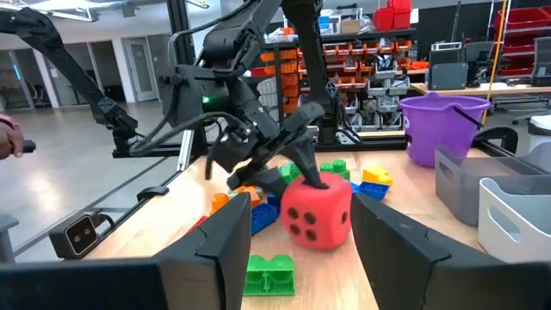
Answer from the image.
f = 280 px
How far the fingers are from the green brick at pixel (270,274)?

215 millimetres

Point the gripper at the white bin at pixel (515,214): going by the camera picture, up or down?

down

Which way is the white bin at pixel (515,214), left or right of the gripper jaws?

right

Along the approach axis only, how far from the fingertips to the small blue brick at pixel (264,211)?

274 millimetres

